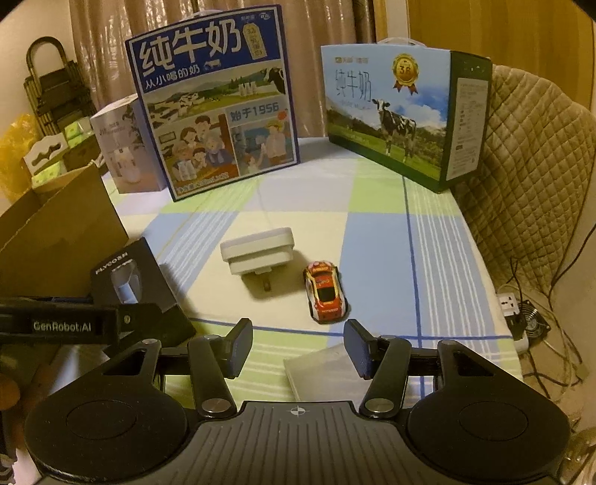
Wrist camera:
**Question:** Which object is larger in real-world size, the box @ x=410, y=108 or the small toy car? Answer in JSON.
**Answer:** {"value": "box"}

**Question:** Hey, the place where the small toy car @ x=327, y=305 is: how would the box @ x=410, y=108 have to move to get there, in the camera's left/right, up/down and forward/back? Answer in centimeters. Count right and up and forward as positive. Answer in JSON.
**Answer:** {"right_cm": -13, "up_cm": -24, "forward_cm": -10}

